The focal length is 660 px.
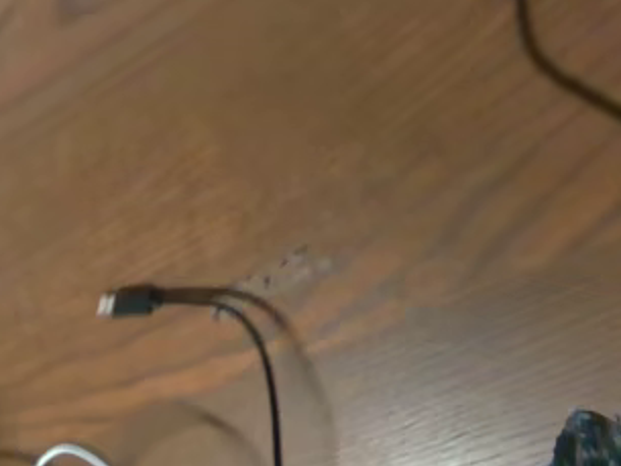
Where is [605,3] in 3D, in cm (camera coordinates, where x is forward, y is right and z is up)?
(30.6, 12.4, 9.8)

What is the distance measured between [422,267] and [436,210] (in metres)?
0.029

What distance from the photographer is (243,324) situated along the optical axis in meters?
0.380

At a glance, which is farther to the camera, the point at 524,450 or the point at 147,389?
the point at 147,389

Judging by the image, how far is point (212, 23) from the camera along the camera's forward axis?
37.0cm

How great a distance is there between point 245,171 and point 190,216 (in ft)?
0.146

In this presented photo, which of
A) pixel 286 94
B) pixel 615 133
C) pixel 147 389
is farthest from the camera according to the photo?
pixel 147 389

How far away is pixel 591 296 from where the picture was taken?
31.8 cm

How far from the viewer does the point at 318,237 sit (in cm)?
36.0

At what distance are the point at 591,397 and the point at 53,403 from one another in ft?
1.078

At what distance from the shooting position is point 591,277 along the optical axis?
317 millimetres

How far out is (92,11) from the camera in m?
0.398

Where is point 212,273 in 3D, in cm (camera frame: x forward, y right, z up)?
(38.4, -5.8, -2.4)

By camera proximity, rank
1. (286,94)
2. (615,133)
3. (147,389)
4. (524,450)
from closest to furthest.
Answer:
1. (615,133)
2. (524,450)
3. (286,94)
4. (147,389)

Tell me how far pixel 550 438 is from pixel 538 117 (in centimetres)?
15.0

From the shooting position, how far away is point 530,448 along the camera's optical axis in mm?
332

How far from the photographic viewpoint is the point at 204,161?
0.379m

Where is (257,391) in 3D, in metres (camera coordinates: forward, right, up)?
(0.381, -0.031, -0.092)

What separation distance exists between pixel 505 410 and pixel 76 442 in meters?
0.278

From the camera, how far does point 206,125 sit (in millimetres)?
377

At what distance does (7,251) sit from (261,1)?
0.246 metres

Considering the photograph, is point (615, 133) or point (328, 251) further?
point (328, 251)

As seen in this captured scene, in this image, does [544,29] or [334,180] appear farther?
[334,180]
